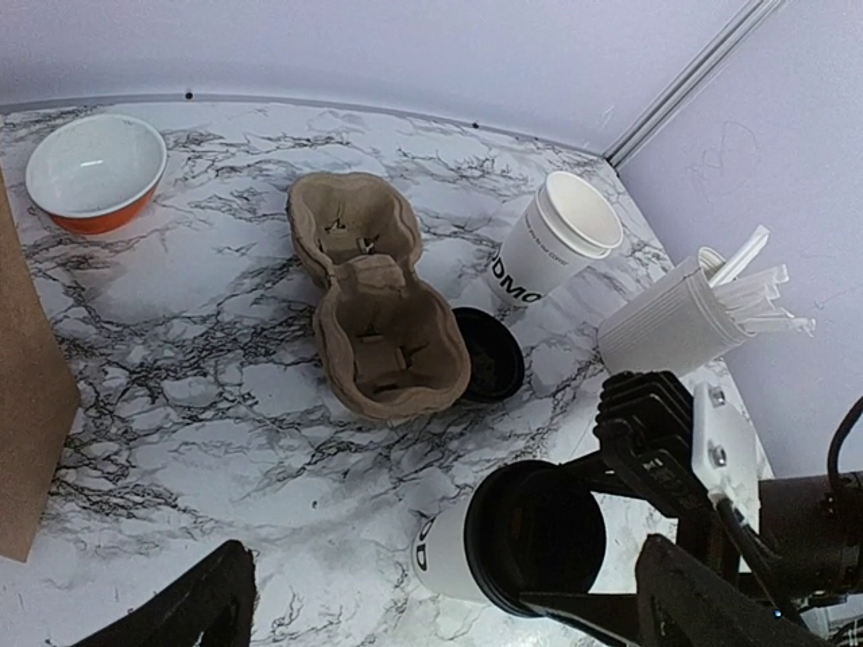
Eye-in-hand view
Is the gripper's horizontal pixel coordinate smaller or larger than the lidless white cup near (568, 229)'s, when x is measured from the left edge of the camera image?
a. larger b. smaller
b
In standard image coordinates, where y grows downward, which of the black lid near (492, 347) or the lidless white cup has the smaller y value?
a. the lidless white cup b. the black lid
a
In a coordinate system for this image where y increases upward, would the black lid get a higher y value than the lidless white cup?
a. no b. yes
a
